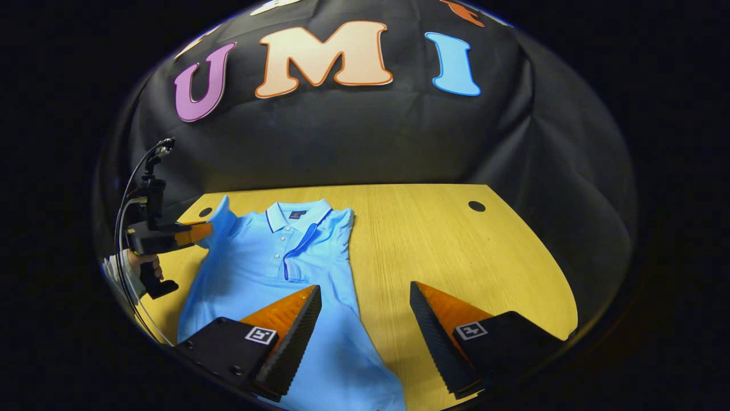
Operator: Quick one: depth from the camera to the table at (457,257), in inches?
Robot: About 12.3 in.
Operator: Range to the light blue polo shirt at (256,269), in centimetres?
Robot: About 27.6 cm.
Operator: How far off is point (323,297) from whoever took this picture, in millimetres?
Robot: About 237 mm.
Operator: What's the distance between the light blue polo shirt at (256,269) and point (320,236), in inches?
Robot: About 6.0 in.
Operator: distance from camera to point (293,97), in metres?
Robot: About 0.363 m.
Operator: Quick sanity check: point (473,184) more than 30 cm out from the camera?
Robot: Yes.
